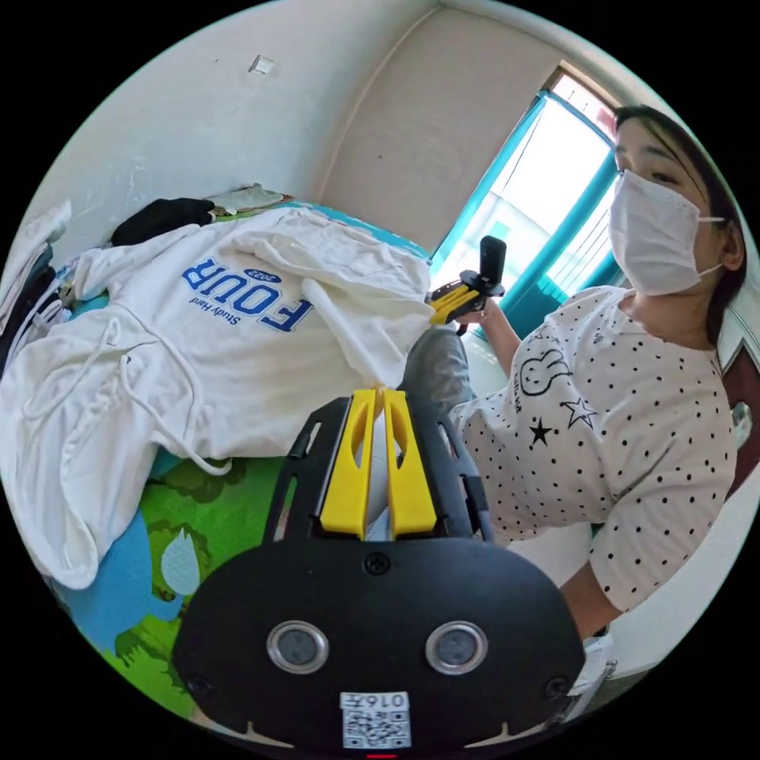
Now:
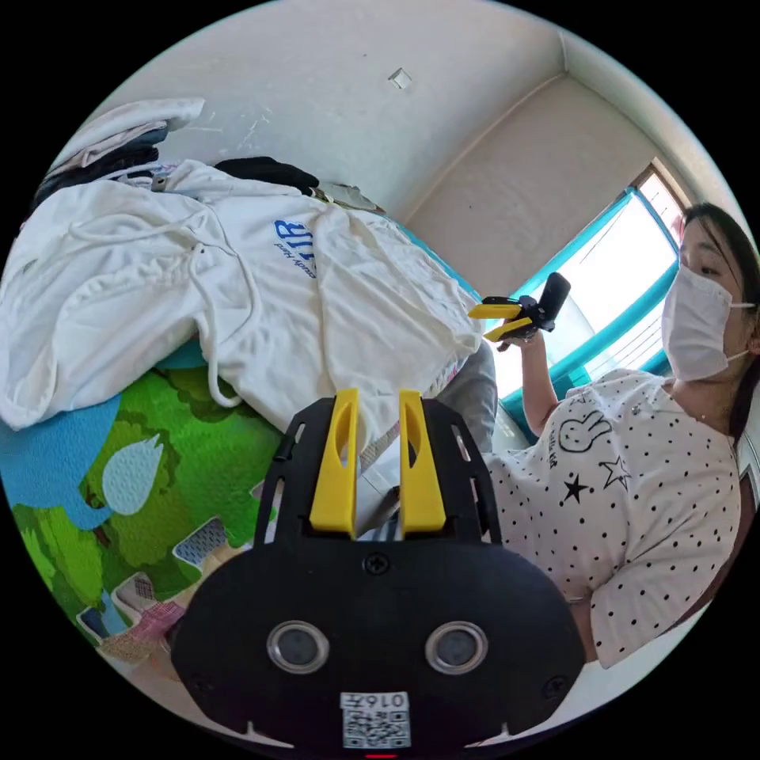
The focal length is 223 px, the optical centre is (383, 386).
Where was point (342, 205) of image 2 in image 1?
[246, 213]
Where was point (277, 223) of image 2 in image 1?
[186, 273]
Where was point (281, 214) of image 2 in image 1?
[187, 261]
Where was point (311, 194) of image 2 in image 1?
[211, 219]
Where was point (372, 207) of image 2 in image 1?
[278, 198]
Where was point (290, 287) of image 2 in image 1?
[218, 346]
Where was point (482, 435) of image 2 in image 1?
[458, 385]
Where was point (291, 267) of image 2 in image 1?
[213, 319]
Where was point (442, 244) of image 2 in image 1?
[365, 202]
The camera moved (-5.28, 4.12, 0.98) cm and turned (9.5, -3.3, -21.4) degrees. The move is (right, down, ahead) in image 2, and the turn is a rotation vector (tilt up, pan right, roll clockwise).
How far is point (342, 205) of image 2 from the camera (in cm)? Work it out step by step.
In image 1: (246, 213)
Lens distortion: too large to triangulate
Estimated depth ≈ 68.7 cm
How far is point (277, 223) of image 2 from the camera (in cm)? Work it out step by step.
In image 1: (186, 273)
Lens distortion: too large to triangulate
Estimated depth ≈ 33.4 cm
